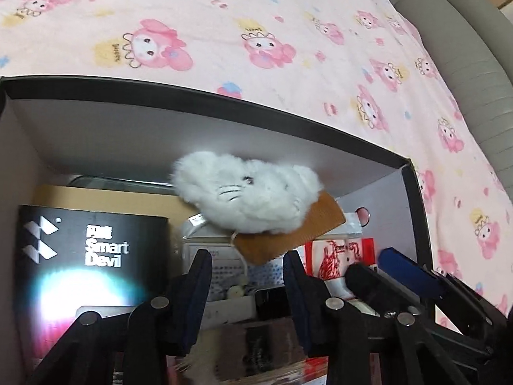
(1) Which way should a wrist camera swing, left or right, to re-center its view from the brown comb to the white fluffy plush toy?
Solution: Left.
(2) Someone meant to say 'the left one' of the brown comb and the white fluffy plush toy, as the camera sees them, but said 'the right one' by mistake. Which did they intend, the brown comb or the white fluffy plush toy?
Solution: The white fluffy plush toy.
